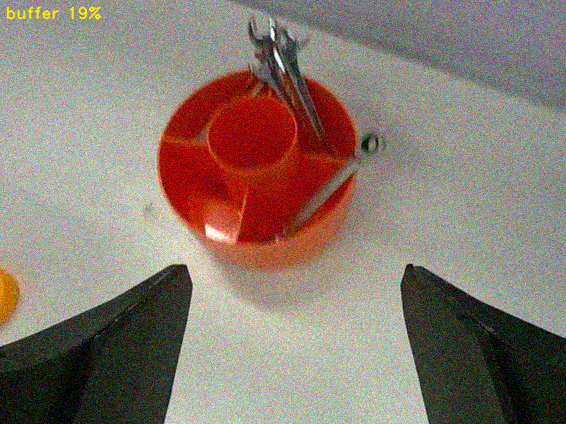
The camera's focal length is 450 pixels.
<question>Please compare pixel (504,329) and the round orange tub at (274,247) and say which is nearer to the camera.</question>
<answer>When pixel (504,329) and the round orange tub at (274,247) are compared by distance to the camera, the closer is pixel (504,329).</answer>
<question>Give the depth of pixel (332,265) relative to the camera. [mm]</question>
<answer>The range from the camera to pixel (332,265) is 388 mm.</answer>
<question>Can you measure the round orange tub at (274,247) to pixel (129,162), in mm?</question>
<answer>The round orange tub at (274,247) and pixel (129,162) sit about 209 mm from each other.</answer>
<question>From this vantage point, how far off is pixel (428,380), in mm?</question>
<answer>Looking through the camera, pixel (428,380) is about 118 mm away.</answer>
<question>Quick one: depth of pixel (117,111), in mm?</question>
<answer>Seen from the camera, pixel (117,111) lies at a depth of 468 mm.</answer>
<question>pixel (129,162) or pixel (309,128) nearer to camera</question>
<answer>Between pixel (129,162) and pixel (309,128), the one closer to the camera is pixel (309,128).</answer>
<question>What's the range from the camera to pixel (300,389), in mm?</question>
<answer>The photo places pixel (300,389) at a depth of 353 mm.</answer>
